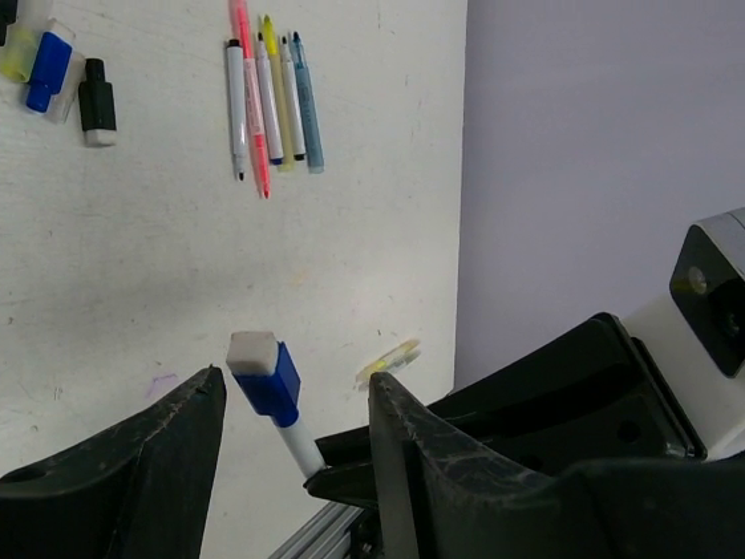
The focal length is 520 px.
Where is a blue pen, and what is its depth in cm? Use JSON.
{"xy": [303, 76], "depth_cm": 39.9}
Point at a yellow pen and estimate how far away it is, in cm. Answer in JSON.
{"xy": [267, 32], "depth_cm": 36.1}
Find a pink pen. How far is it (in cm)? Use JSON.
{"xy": [259, 116], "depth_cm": 36.0}
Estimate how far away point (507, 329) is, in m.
0.817
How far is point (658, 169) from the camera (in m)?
0.671
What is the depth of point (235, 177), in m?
0.358
